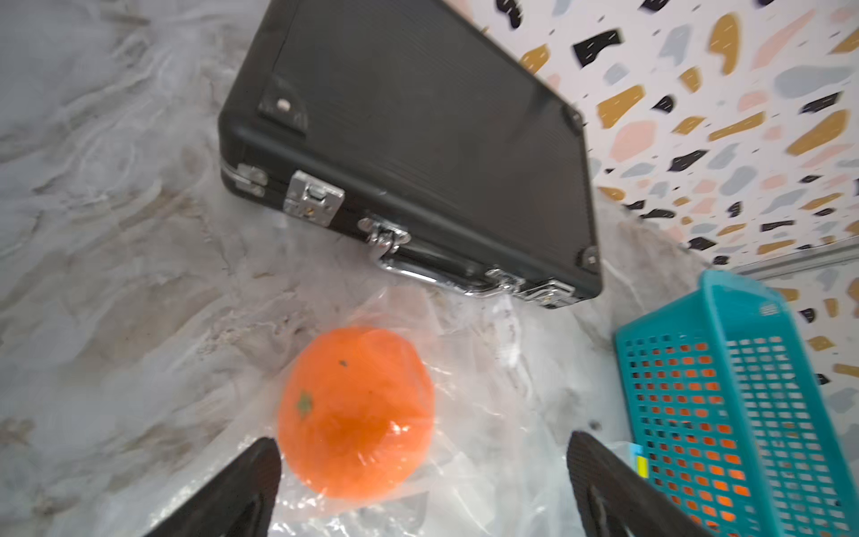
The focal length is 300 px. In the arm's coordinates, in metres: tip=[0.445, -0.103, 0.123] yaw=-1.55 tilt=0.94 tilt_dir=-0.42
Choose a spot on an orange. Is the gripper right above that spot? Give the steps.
Orange: at (356, 416)
Going straight down, the gripper lands at: (376, 437)
Offset right in the picture ≈ -0.009 m
Offset up in the picture ≈ 0.008 m
Picture right, in the arm's axes = (cos(yaw), sin(yaw)) = (cos(-1.55), sin(-1.55)) = (0.021, -1.000)
Picture up, in the arm's axes = (-sin(yaw), cos(yaw)) = (1.000, 0.021)
Move = offset right × picture right + offset up × picture up = -0.009 × (0.021, -1.000) + 0.008 × (1.000, 0.021) = (0.008, 0.009) m
Target = tip + move = (0.445, -0.103) + (0.008, 0.009) = (0.453, -0.094) m
Length of the move = √(0.008² + 0.009²) = 0.012 m
Lined up (within 0.02 m)? 0.012 < 0.02, so yes
